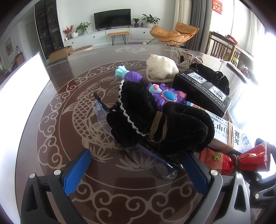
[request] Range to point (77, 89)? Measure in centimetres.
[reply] 18.6 cm from the camera.
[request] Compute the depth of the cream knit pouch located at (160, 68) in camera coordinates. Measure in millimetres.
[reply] Around 164 mm.
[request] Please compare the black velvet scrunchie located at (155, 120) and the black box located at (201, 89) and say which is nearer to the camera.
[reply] Closer: the black velvet scrunchie
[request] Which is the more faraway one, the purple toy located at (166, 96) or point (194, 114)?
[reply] The purple toy located at (166, 96).
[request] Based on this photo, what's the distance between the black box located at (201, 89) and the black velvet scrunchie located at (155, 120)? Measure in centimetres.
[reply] They're about 10.2 cm apart.
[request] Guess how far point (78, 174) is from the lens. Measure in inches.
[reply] Approximately 3.0 in.
